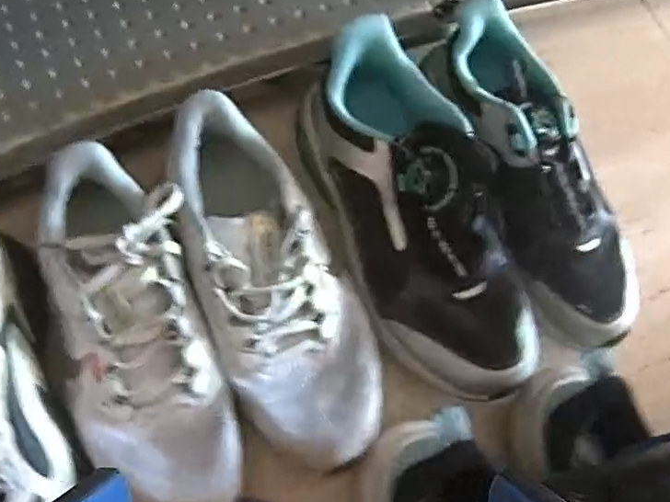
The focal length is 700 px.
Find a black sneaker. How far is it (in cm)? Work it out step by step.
Pixel: (405, 175)
Edge pixels: (342, 30), (498, 396)
Size in pixels = sqrt((498 - 342)**2 + (396 - 30)**2) = 398 px
Physical size ~ 25.7 cm
Depth = focal length * physical size / size in pixels = 700 * 25.7 / 398 = 45.2 cm
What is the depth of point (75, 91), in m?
0.45
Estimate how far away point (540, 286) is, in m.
0.45
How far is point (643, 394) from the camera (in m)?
0.49
